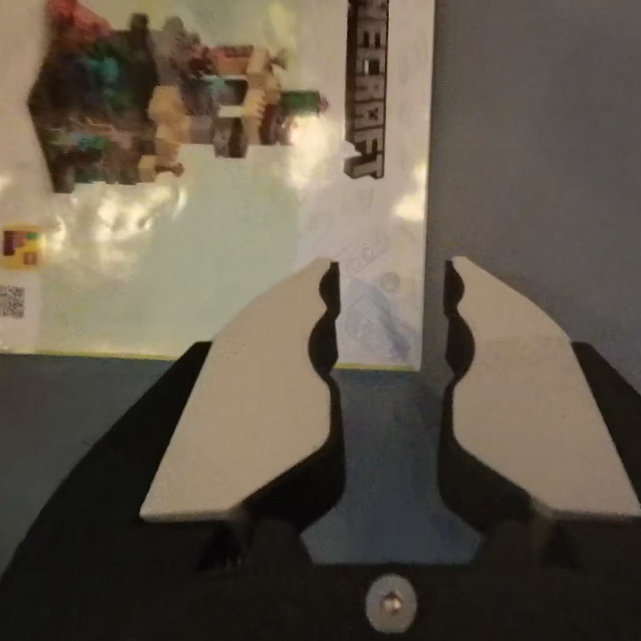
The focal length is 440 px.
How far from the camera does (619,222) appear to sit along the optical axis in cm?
14.3

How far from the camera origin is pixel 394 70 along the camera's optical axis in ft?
0.51

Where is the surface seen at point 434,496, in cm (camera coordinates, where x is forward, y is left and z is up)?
(16.8, -4.5, -6.6)

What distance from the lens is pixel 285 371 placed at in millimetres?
89

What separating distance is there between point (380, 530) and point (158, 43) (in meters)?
0.21

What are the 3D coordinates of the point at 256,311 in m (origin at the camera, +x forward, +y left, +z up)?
(0.107, 0.014, 0.003)

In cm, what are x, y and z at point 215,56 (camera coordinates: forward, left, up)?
(17.3, 3.8, 10.2)

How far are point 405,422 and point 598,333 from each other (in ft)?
0.26

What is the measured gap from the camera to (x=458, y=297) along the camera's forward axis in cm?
10.8

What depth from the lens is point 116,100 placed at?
0.604 feet

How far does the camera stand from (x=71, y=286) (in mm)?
195

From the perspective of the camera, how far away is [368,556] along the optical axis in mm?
176

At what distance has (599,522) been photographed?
0.190 ft

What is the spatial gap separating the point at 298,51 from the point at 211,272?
0.295ft

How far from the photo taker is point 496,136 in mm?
151

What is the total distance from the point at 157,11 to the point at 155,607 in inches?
7.84
